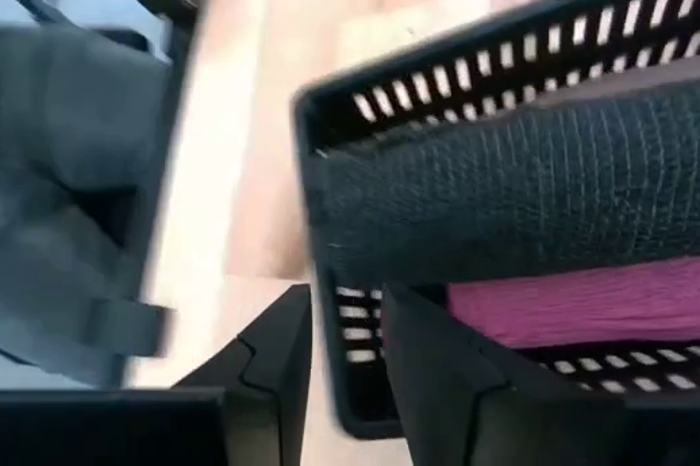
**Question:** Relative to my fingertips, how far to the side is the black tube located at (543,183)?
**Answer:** Estimate: 4.3 centimetres right.

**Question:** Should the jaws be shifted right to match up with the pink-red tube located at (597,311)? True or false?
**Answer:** true

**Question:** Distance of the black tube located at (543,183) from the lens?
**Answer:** 9.6 centimetres or so.

